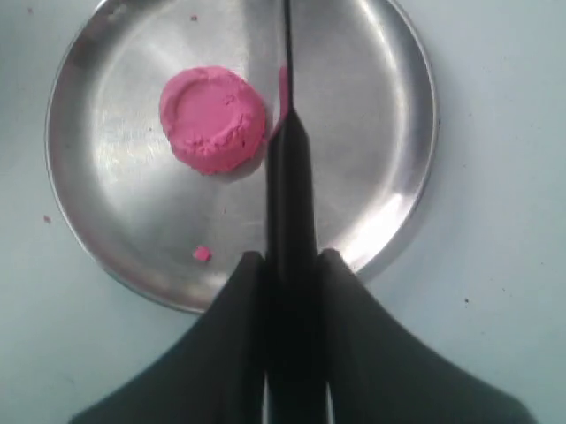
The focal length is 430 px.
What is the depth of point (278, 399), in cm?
10.7
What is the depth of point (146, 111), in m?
0.316
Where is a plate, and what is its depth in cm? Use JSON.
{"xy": [371, 133], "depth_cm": 29.5}
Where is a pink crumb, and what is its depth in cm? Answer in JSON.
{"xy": [202, 255], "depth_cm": 29.0}
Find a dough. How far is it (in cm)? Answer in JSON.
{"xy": [212, 118], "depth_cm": 28.3}
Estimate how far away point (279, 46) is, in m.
0.317
